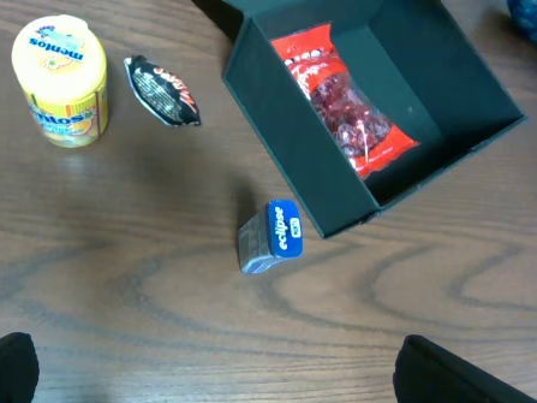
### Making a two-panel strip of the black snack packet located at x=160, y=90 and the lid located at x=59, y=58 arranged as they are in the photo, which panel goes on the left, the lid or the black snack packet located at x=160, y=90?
The lid.

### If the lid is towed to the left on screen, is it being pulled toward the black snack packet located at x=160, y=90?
No.

